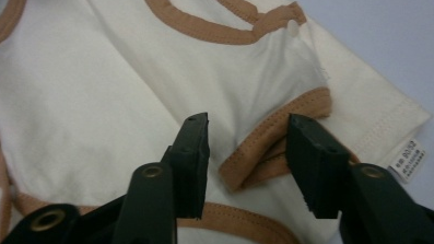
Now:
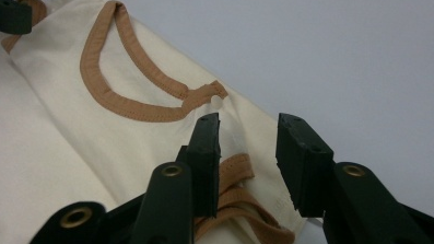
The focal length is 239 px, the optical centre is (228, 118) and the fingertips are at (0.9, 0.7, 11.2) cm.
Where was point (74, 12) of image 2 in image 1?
out of view
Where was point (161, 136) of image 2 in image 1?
[229, 59]
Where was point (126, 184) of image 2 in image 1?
[193, 109]
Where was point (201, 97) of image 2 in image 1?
[277, 20]
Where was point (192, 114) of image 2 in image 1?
[267, 38]
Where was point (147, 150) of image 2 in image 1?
[213, 74]
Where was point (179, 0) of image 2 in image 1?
out of view
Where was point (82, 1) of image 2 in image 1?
out of view
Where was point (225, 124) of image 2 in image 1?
[302, 53]
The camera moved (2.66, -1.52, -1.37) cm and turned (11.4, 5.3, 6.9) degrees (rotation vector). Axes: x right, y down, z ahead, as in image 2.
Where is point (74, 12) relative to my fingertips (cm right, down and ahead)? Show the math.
In image 1: out of view, so can't triangulate
Estimated depth ≈ 20.6 cm
Right of the camera ≈ -13.4 cm
Down from the camera ≈ -9.3 cm
From the fingertips = (right, down, depth) − fingertips = (-13.4, -9.3, 20.6) − (0.9, 0.7, 11.2) = (-14.3, -10.0, 9.4) cm
Would closing now pinch that exact spot? no
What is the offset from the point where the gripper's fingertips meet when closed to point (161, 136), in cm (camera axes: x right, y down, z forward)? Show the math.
In image 1: (229, 59)
Lens distortion: small
With the camera's turn undone = (229, 59) rotated by (-11.4, -5.3, -6.9) degrees = (203, 109)
Disparity in x = 203 − 161 = 42 px
Pixels from centre = 203 − 228 = -25 px
Depth = (focal length × move right − pixels from centre × move ahead) / disparity = (239 × 2.66 − (-25) × (-1.37)) / 42 = (635.74 − 34.25) / 42 = 601.49 / 42 = 14.3 cm
Right of the camera = (x − centre x) × depth / focal length = (161 − 228) × 14.3 / 239 = -4.0 cm
Down from the camera = (y − centre y) × depth / focal length = (136 − 118) × 14.3 / 239 = 1.1 cm
From the fingertips = (right, down, depth) − fingertips = (-4.0, 1.1, 14.3) − (0.9, 0.7, 11.2) = (-4.9, 0.4, 3.1) cm
Would closing now pinch that exact spot? no
